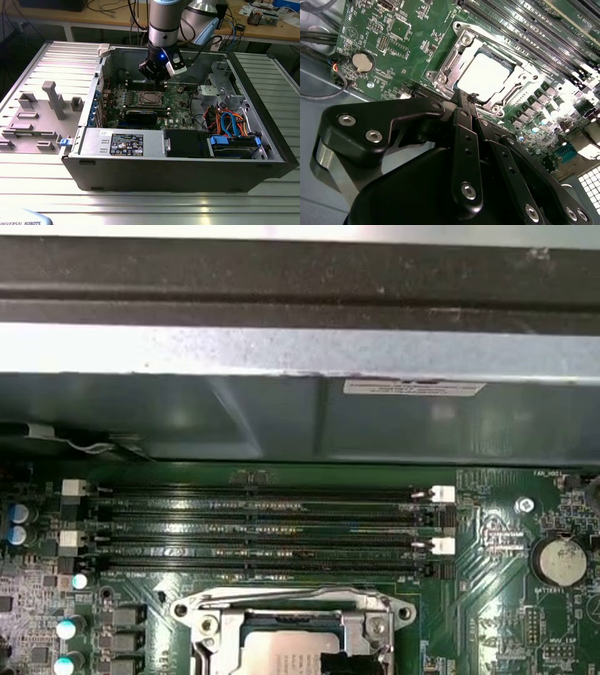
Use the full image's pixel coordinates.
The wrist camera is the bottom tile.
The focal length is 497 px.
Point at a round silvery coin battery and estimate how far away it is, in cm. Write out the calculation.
Pixel: (559, 558)
Edge pixels: (529, 560), (587, 560)
Size in the image = 587 - 529 = 58 px
Real size ≈ 2.4 cm
Distance from the camera = focal length * real size / size in the image = 497 * 2.4 / 58 = 20.6 cm
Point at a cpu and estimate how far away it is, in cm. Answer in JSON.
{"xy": [274, 666], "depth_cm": 19.9}
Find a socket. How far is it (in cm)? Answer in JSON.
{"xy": [205, 607], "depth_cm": 20.6}
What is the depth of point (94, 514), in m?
0.199
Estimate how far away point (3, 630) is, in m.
0.206
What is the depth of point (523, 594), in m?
0.211
